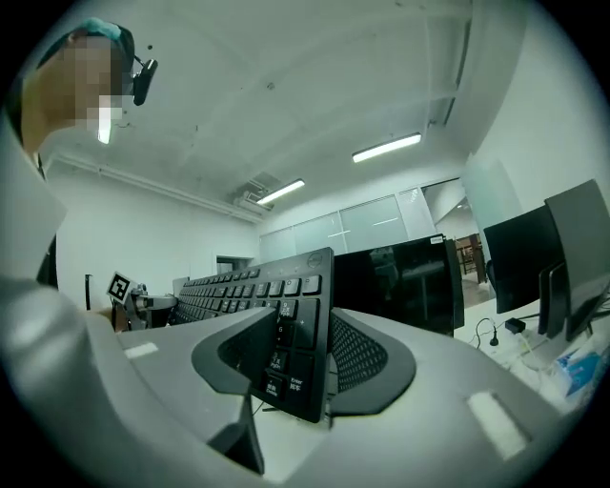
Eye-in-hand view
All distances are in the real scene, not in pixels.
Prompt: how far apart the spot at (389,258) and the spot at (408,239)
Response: Looks like 253.8 centimeters.

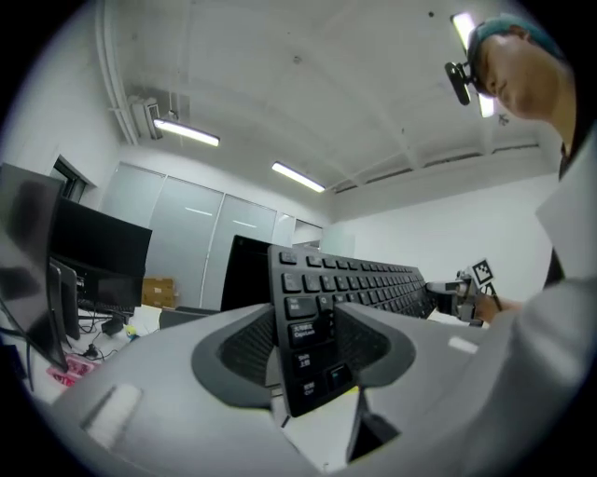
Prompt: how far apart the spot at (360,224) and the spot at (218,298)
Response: Looks like 337.0 centimeters.

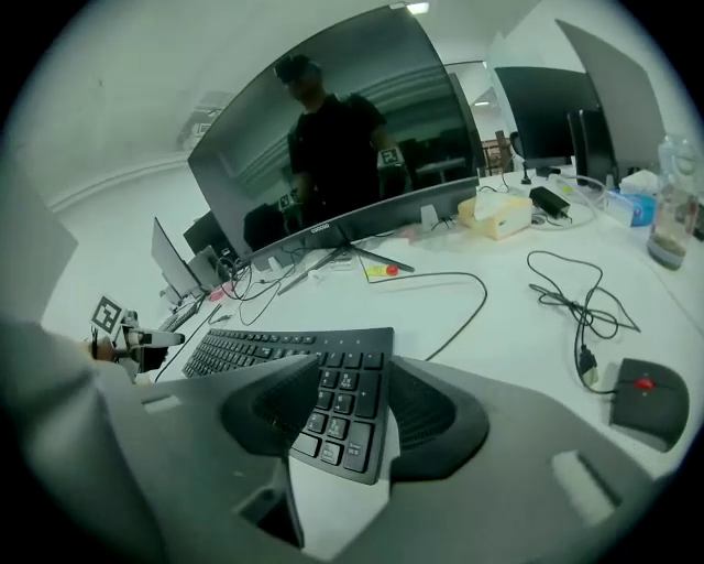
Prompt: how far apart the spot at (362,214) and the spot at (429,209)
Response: Looks like 19.0 centimeters.

